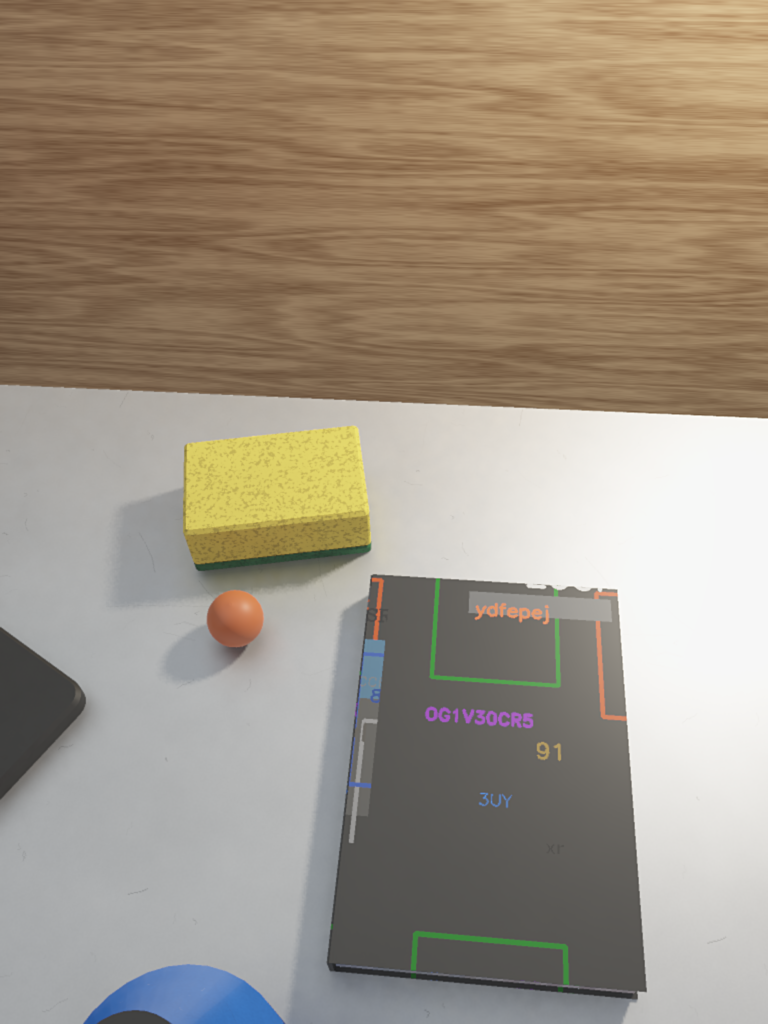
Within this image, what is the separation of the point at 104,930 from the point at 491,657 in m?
0.203

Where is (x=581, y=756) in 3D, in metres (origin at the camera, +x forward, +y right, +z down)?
(0.401, 0.086, 0.107)

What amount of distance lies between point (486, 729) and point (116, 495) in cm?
24.8

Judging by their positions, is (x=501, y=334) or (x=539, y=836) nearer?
(x=539, y=836)

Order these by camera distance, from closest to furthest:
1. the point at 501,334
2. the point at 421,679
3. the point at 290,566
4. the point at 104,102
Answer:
the point at 421,679 → the point at 290,566 → the point at 104,102 → the point at 501,334

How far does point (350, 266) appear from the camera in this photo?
780 millimetres

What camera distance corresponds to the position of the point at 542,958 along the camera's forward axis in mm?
354

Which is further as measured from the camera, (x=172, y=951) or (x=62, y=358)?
(x=62, y=358)

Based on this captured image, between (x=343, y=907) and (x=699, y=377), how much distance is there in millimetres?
639

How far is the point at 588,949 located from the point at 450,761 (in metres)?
0.091

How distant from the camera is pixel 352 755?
40.4 cm

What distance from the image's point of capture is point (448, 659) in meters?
0.431

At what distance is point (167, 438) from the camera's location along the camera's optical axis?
541 millimetres

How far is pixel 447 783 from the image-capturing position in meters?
0.396

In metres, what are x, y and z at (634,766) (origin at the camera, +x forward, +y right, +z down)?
(0.417, 0.114, 0.116)

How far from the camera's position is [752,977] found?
0.365 m

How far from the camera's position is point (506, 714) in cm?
41.4
